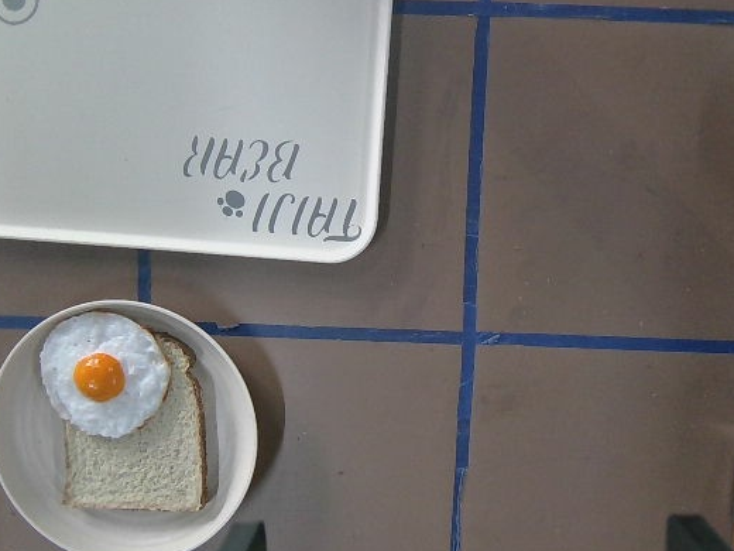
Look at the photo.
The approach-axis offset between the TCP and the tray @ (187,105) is 333 mm.
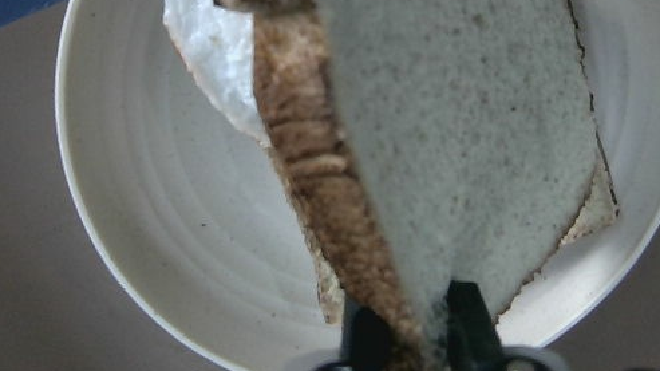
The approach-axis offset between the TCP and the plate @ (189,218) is 51 mm.
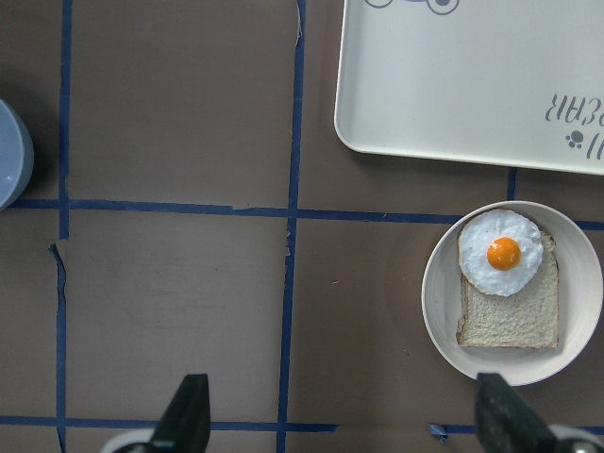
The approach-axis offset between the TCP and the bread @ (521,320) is 305 mm.
